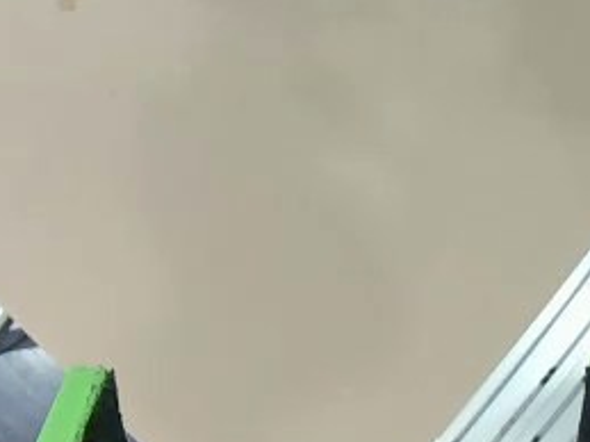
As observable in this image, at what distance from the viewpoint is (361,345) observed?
65.7 centimetres

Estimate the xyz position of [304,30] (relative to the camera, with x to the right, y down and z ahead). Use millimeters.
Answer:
(7, -157, 673)

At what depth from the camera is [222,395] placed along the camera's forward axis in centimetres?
68.7

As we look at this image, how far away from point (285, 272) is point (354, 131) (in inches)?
5.01

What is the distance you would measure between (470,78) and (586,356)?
29.9 cm

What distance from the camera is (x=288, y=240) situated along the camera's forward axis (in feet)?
2.210

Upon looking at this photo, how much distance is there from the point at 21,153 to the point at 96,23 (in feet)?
0.455

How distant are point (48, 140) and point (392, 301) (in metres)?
0.341

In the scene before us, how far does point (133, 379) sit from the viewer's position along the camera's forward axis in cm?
70.8

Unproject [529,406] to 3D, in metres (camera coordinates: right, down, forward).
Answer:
(0.221, 0.180, 0.758)

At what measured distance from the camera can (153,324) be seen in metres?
0.703

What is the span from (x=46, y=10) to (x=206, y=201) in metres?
0.244

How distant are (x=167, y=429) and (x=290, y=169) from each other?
24.8 cm

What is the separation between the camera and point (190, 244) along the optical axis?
2.283ft

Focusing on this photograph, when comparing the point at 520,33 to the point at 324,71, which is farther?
the point at 324,71

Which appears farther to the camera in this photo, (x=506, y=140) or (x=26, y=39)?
(x=26, y=39)

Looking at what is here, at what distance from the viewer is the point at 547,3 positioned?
2.040ft

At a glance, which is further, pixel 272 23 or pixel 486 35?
pixel 272 23

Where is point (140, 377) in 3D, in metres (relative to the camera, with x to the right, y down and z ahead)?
(-0.135, 0.136, 0.706)

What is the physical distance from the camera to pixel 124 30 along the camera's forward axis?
28.17 inches

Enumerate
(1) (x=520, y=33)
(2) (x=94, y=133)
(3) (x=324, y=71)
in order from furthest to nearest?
(2) (x=94, y=133), (3) (x=324, y=71), (1) (x=520, y=33)

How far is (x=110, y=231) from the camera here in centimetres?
71.5

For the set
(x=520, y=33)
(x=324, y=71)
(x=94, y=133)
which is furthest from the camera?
(x=94, y=133)
